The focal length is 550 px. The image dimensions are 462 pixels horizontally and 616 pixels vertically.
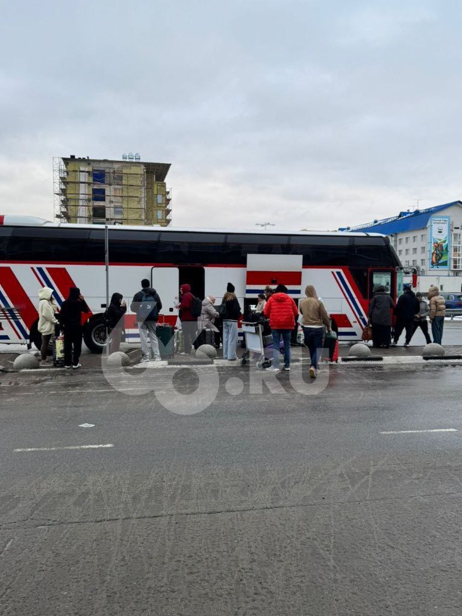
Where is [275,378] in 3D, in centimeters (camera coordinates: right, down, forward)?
(89, 143, 1115)

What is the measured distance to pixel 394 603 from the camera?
119 inches

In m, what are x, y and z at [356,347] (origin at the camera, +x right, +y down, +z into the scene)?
(3.25, 1.02, 14.39)

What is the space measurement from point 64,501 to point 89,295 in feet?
38.0

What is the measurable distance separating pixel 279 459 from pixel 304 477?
24.0 inches

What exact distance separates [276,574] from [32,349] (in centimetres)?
1438

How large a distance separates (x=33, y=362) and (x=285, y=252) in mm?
8188

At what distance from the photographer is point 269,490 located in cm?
470

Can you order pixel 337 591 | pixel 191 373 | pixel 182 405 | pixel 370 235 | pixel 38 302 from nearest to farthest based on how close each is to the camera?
pixel 337 591 → pixel 182 405 → pixel 191 373 → pixel 38 302 → pixel 370 235

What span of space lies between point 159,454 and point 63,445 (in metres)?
1.18

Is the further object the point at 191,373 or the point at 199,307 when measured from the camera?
the point at 199,307

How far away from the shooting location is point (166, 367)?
12955 mm

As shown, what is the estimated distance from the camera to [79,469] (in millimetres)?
5203

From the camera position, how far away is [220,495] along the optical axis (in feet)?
15.0

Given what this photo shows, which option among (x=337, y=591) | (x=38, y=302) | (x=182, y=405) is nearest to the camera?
(x=337, y=591)

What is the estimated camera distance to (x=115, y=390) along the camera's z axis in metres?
9.84

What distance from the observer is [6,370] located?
12.2 metres

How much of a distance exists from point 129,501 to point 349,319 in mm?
13707

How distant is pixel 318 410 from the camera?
8151 mm

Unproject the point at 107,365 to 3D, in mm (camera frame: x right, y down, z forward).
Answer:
(-2943, 1373, 13070)

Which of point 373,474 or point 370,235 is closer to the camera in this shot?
point 373,474

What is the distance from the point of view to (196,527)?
3.92 m

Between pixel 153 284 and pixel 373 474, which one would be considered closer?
pixel 373 474
